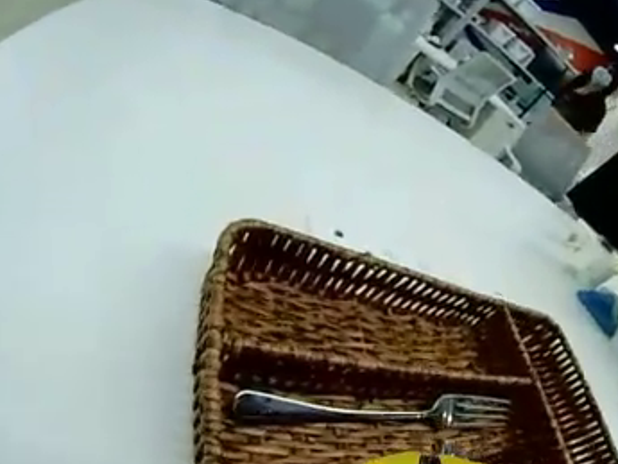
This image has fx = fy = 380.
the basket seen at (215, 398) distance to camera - 14.3 cm.
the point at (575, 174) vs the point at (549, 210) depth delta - 79.2 cm.
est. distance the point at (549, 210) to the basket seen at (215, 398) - 109.0 cm.
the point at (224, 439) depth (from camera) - 17.1 cm.
